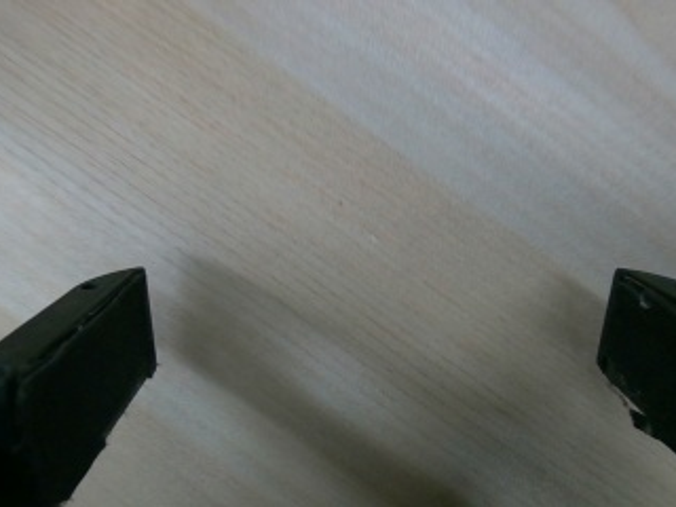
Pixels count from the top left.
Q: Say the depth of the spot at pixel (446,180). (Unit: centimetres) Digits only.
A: 10.4
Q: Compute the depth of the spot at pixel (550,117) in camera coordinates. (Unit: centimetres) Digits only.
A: 10.3
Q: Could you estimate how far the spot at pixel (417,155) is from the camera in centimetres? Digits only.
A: 10.4
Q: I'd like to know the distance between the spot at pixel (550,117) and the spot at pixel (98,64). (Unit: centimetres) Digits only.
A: 10.3
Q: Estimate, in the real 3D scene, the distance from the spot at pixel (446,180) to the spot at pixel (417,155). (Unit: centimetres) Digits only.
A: 0.9
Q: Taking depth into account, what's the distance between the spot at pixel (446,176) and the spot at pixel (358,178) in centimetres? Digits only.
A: 2.0
